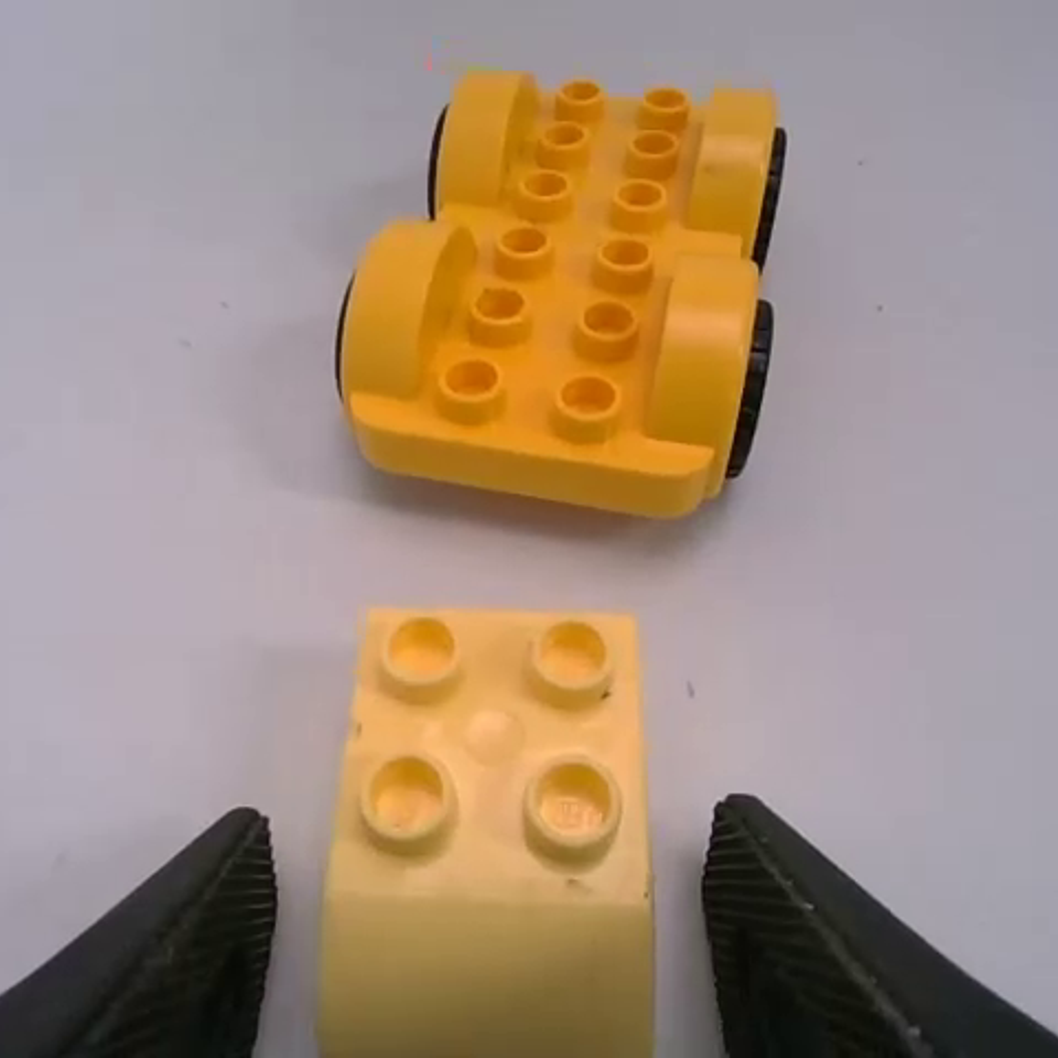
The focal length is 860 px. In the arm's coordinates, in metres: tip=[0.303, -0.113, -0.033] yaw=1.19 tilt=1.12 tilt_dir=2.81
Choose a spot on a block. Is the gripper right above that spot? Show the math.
Block: at (490, 876)
Going straight down, the gripper lands at: (490, 849)
Error right in the image: about 0.001 m
Error up in the image: about -0.005 m
Image right, in the arm's axes = (cos(yaw), sin(yaw)) = (cos(1.19), sin(1.19)) = (0.372, 0.928)
Image up, in the arm's axes = (-sin(yaw), cos(yaw)) = (-0.928, 0.372)
Move = error right * image right + error up * image up = 0.001 * (0.372, 0.928) + (-0.005) * (-0.928, 0.372) = (0.005, -0.001) m
Target = tip + move = (0.303, -0.113) + (0.005, -0.001) = (0.308, -0.114) m
Length of the move = sqrt(0.005^2 + (-0.001)^2) = 0.005 m
Lined up (within 0.02 m)? 0.005 < 0.02, so yes
